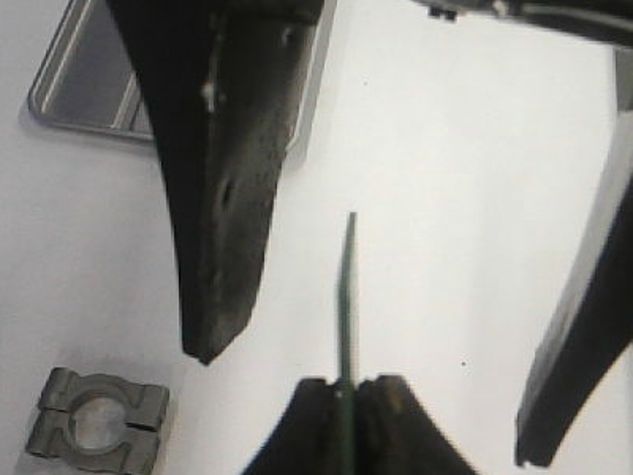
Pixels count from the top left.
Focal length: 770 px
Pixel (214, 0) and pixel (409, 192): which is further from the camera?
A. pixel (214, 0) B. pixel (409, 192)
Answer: B. pixel (409, 192)
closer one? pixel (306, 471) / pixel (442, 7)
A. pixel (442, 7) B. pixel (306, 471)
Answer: B. pixel (306, 471)
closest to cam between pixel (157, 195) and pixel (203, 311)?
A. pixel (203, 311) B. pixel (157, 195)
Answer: A. pixel (203, 311)
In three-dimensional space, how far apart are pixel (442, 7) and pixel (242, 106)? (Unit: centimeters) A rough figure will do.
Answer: 4 centimetres
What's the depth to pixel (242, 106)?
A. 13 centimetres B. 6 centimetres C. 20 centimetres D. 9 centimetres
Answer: A. 13 centimetres
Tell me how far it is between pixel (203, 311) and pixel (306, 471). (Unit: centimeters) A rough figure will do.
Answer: 5 centimetres
